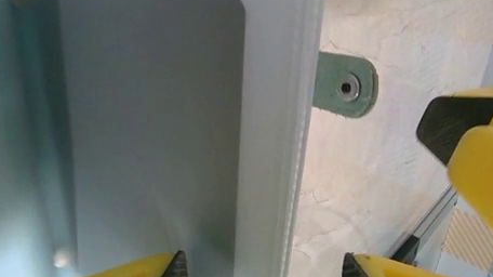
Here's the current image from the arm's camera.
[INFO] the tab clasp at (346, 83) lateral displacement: 27 mm right
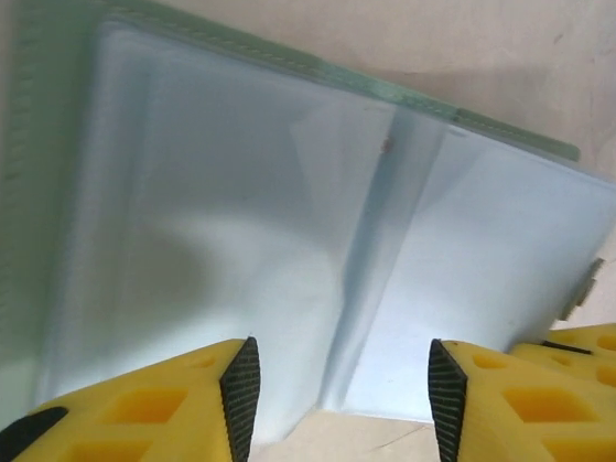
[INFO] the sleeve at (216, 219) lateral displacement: 30 mm left
